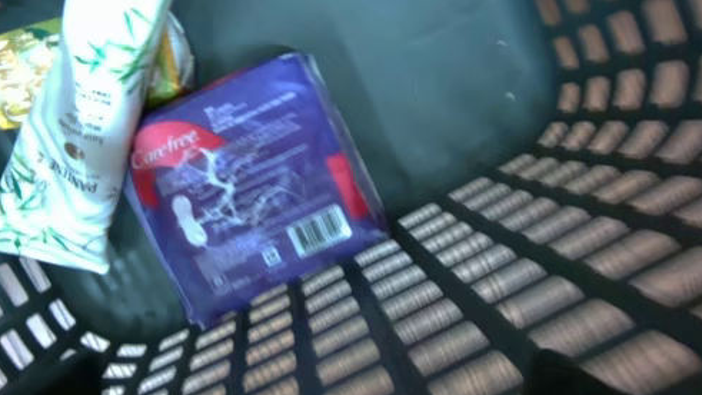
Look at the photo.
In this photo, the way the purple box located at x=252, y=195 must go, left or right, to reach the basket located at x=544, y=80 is right.
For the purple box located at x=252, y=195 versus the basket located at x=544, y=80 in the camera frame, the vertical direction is down.
